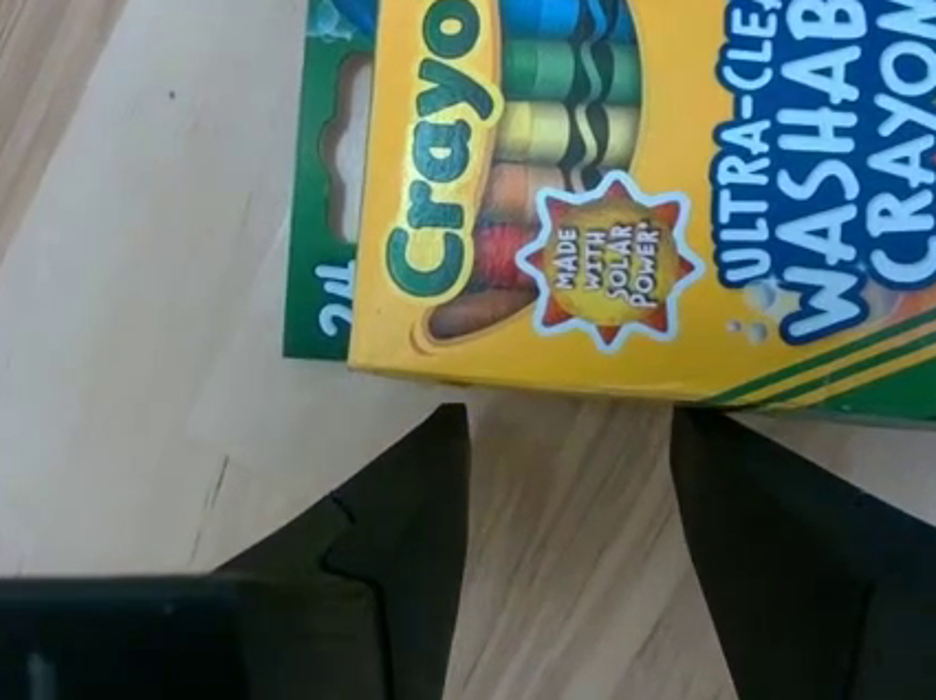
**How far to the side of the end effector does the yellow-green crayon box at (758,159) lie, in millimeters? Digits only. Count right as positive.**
19

